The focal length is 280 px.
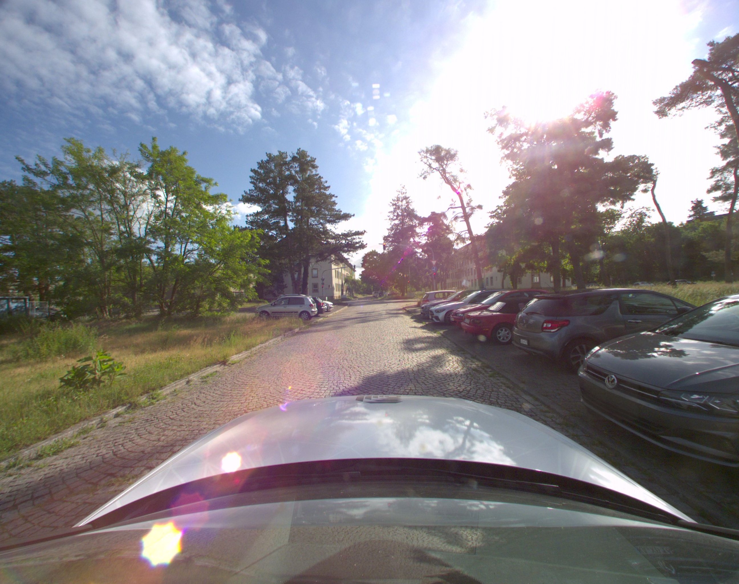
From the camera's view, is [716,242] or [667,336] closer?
[667,336]

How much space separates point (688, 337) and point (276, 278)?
6345 centimetres

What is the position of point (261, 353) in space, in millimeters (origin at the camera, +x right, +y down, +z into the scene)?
(-3212, 1775, 7879)

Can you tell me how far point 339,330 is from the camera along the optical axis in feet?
38.0

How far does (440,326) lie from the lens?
1193 centimetres

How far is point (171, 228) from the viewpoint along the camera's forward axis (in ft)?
46.6

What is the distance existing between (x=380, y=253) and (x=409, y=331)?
66.8 m

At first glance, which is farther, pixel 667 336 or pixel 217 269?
pixel 217 269

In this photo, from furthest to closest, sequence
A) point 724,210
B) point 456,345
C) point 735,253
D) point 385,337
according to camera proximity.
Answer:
point 724,210 → point 735,253 → point 385,337 → point 456,345

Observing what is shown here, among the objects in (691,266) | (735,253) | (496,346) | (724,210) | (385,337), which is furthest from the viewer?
(691,266)

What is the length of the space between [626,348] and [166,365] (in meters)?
7.80

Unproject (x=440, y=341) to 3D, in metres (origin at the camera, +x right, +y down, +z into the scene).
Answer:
(2.02, 1.56, 8.55)

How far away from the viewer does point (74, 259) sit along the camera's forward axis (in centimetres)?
1408

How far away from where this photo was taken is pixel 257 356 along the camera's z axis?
24.8 feet

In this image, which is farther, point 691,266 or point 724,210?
point 691,266

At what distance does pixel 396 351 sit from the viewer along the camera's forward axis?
700 cm

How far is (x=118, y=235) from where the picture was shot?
14.6m

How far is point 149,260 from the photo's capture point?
50.9ft

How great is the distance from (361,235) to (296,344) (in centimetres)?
3148

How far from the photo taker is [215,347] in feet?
25.5

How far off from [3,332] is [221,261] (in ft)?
28.8

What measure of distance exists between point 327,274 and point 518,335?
203ft

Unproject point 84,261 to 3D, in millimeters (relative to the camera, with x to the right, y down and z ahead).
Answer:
(-14315, -1401, 13624)
